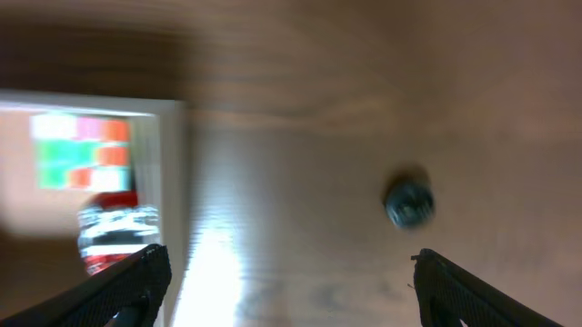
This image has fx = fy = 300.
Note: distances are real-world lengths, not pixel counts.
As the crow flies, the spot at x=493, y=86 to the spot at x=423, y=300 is 0.32 metres.
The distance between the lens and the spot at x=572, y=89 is 0.33 metres.
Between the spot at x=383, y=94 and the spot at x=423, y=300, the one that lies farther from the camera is the spot at x=383, y=94.
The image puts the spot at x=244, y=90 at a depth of 0.28 metres.
